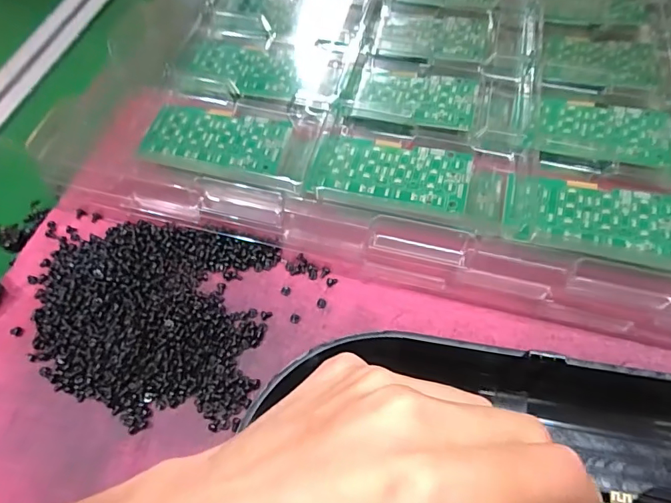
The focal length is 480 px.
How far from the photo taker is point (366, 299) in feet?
0.916

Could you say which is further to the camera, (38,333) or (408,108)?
(408,108)

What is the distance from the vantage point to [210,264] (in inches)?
11.23

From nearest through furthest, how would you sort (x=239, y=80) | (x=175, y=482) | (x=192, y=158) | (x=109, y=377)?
(x=175, y=482) → (x=109, y=377) → (x=192, y=158) → (x=239, y=80)

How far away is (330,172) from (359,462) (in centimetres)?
19.6

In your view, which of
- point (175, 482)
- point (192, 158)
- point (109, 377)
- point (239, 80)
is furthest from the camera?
point (239, 80)

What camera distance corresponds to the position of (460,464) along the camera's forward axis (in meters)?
0.130

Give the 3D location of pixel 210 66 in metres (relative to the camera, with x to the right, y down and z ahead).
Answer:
(-0.092, -0.135, 0.346)

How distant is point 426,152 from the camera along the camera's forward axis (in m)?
0.302

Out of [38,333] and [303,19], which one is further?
[303,19]

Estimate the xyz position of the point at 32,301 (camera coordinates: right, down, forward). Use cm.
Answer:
(-17.7, 2.9, 27.2)

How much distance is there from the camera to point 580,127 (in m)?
0.320

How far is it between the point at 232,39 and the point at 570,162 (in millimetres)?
253

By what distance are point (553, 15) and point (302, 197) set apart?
260mm

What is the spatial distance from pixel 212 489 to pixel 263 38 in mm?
315

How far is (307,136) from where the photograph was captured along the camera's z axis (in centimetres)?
30.9

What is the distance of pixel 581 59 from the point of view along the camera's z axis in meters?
0.353

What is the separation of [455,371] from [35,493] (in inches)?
8.73

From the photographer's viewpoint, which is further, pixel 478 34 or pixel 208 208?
pixel 478 34

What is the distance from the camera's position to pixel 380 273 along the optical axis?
28.4 cm

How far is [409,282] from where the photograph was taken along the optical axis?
281 millimetres

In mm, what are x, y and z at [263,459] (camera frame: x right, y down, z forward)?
(-23, 66, 154)

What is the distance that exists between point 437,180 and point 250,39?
7.33 inches
